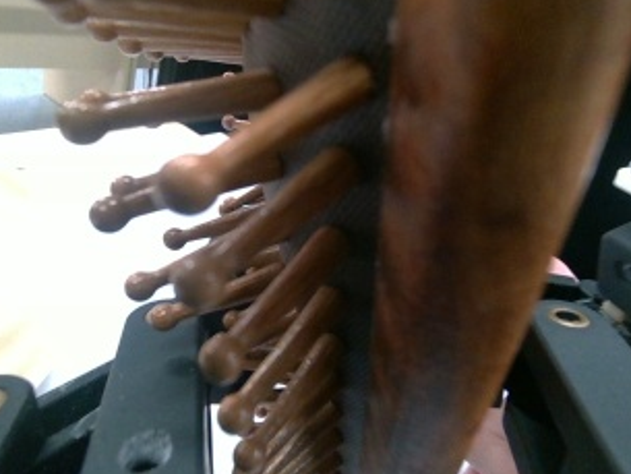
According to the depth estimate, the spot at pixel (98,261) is 12.3 inches from the camera.
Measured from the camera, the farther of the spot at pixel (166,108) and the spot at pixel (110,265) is the spot at pixel (110,265).
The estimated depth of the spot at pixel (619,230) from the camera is 5.9 inches.
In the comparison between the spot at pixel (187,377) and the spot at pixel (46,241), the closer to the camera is the spot at pixel (187,377).
